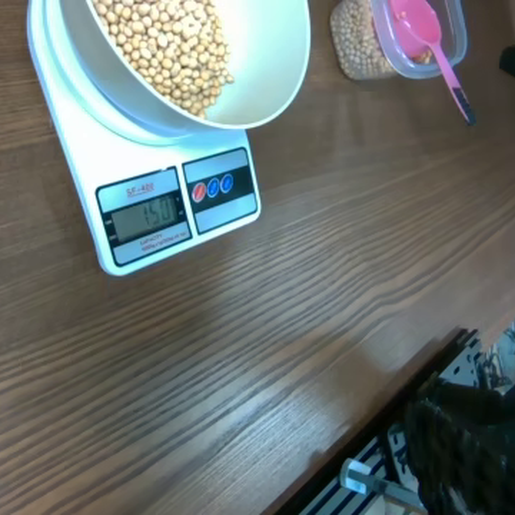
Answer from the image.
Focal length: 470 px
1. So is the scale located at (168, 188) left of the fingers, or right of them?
left
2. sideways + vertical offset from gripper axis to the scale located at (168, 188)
2.5 cm left, 2.9 cm down
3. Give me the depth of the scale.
33.4 cm
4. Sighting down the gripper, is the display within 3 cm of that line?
no
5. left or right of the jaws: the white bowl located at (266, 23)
right
